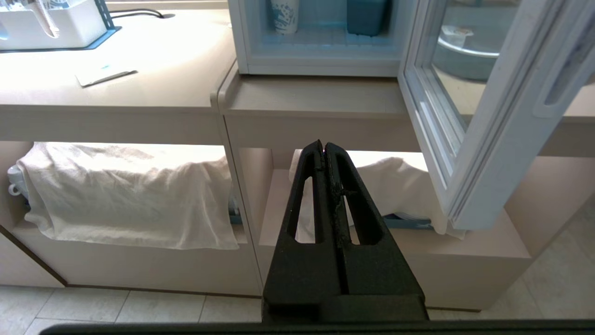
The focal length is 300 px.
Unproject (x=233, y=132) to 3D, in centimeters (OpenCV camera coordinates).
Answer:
(-13.5, -7.7, 63.6)

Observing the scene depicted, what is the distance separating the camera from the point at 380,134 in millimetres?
602

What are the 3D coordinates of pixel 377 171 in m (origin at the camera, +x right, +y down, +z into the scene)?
(0.221, 0.008, 0.835)

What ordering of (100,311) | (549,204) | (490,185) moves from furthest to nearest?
(100,311)
(549,204)
(490,185)

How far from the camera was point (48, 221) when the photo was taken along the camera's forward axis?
3.249 ft

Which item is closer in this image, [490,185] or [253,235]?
[490,185]

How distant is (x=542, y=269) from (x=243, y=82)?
4.905 feet

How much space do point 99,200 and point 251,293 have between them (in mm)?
634

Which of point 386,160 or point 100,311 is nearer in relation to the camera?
point 386,160

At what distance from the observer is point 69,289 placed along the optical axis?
125.6 centimetres

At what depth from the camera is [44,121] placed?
64.3 centimetres

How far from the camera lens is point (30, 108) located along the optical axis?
2.038 feet

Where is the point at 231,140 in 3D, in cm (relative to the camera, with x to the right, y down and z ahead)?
(-14.4, -6.2, 65.6)

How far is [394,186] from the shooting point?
843 mm

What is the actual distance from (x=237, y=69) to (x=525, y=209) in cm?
92.0

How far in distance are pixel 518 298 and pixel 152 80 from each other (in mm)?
1527

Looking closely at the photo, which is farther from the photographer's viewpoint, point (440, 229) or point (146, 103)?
point (440, 229)

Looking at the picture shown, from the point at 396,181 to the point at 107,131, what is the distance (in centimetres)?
72.3

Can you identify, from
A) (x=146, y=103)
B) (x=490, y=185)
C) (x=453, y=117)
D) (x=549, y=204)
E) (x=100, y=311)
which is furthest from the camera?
(x=100, y=311)

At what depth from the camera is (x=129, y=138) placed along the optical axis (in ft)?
2.159

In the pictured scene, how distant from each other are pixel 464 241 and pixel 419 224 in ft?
0.480

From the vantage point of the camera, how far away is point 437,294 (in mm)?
1062

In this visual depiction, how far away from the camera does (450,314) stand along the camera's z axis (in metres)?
1.125
